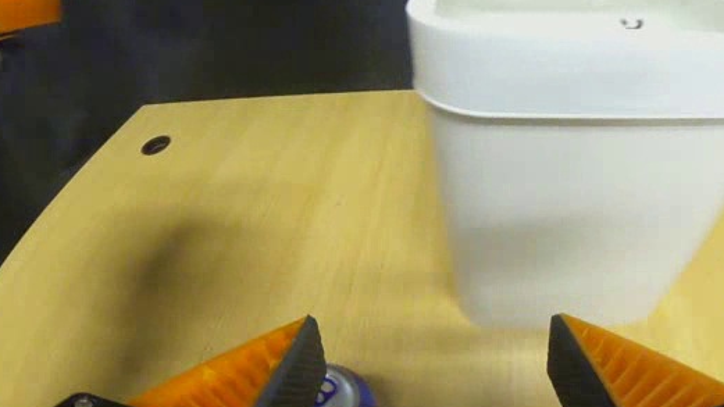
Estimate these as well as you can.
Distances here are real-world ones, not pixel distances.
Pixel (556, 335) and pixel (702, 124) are 5.0 inches apart.
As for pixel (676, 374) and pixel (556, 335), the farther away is pixel (556, 335).
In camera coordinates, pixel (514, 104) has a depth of 6.9 inches.
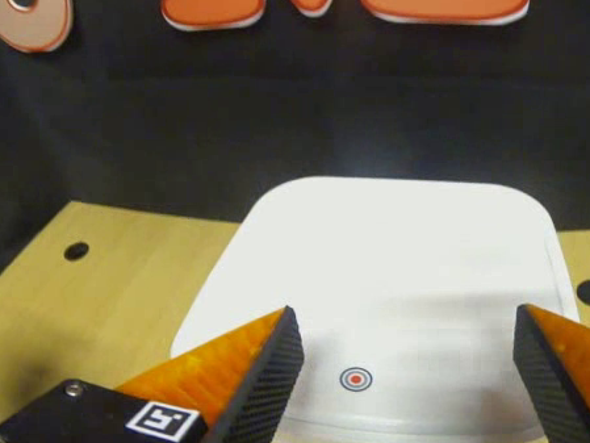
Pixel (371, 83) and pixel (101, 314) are 19.9 inches apart.
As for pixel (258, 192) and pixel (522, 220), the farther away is pixel (258, 192).
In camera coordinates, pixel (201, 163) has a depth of 20.7 inches.
